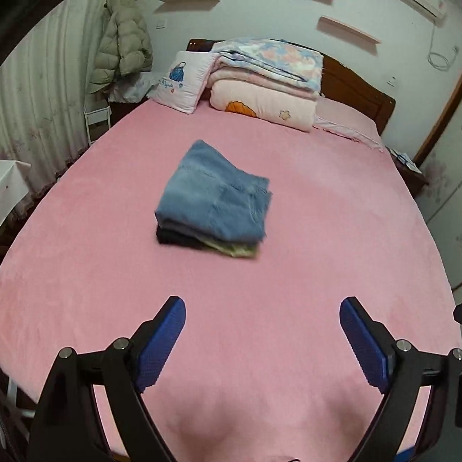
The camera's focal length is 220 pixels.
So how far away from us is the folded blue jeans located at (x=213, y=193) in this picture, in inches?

23.1 inches.

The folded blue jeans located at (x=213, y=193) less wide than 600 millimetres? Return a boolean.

True

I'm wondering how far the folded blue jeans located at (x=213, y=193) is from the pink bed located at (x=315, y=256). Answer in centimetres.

34.7 centimetres.

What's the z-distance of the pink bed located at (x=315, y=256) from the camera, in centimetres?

64.4 centimetres.

